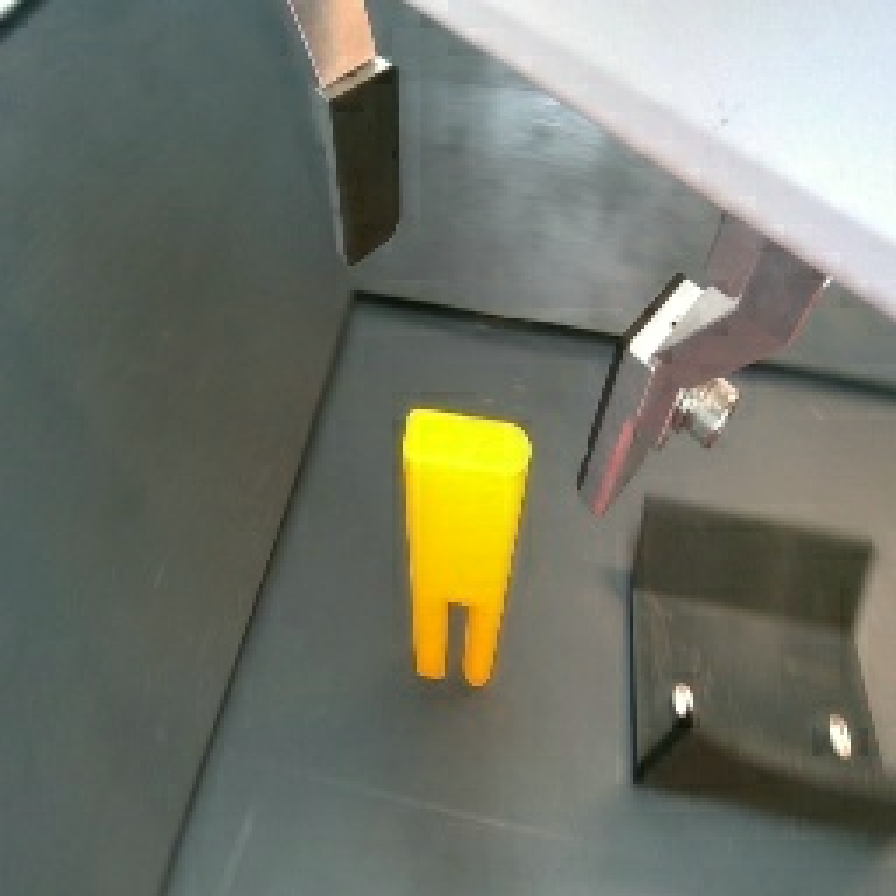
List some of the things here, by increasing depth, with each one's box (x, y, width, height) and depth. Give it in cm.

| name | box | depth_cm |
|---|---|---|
| yellow plastic block | [402, 410, 130, 276] | 17.3 |
| black metal bracket | [630, 500, 266, 330] | 28.6 |

